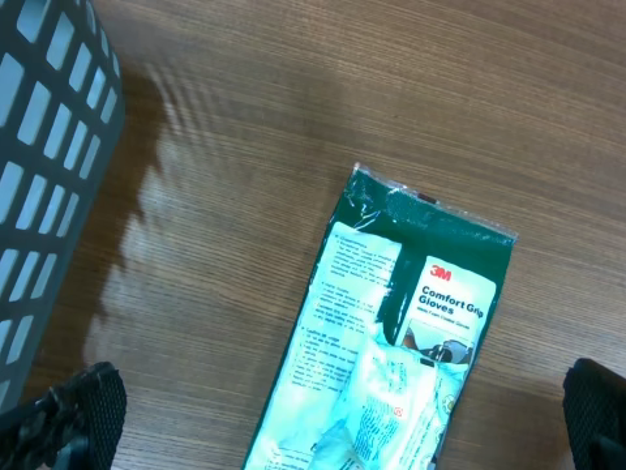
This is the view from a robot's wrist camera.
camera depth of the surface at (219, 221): 31.0 centimeters
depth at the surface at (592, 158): 33.3 centimeters
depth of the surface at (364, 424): 26.3 centimeters
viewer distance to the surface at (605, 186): 33.0 centimeters
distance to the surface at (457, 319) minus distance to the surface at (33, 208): 8.1 centimeters
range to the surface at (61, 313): 29.6 centimeters
